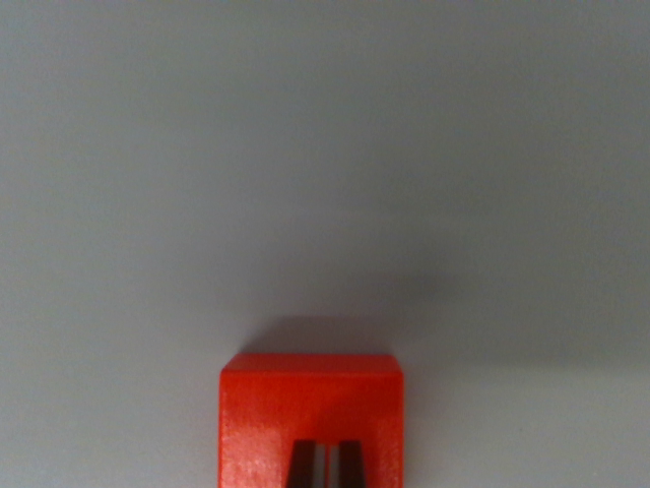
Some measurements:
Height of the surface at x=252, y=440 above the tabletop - 0.021 m.
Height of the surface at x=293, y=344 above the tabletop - 0.000 m.
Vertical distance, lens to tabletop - 0.164 m.
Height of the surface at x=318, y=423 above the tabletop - 0.021 m.
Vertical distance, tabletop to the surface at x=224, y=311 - 0.000 m.
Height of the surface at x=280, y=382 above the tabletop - 0.021 m.
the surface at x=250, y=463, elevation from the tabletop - 0.021 m.
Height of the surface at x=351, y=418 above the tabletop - 0.021 m.
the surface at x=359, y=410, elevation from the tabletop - 0.021 m.
